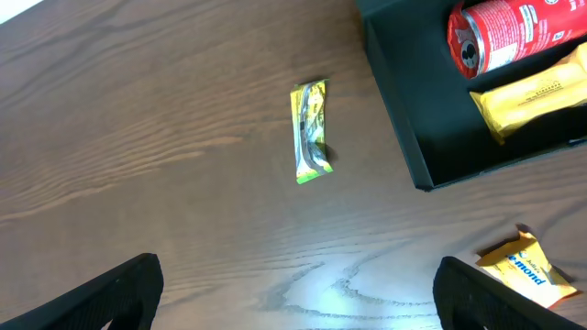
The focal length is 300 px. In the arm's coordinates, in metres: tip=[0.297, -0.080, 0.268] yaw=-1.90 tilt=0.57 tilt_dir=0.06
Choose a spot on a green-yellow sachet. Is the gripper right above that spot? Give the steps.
Green-yellow sachet: pixel (312, 133)
Going straight down, the gripper lands at: (347, 207)
Offset right in the picture ≈ -0.040 m
Offset up in the picture ≈ 0.089 m
Picture right, in the arm's axes = (cos(yaw), sin(yaw)) = (cos(-1.90), sin(-1.90)) = (-0.323, -0.946)
Picture up, in the arm's axes = (-sin(yaw), cos(yaw)) = (0.946, -0.323)
Move = offset right × picture right + offset up × picture up = -0.040 × (-0.323, -0.946) + 0.089 × (0.946, -0.323) = (0.097, 0.009) m
Goal = tip + move = (0.297, -0.080) + (0.097, 0.009) = (0.394, -0.071) m
Length of the move = √(0.097² + 0.009²) = 0.097 m
Lined up (within 0.02 m)? 0.097 ≥ 0.02, so no
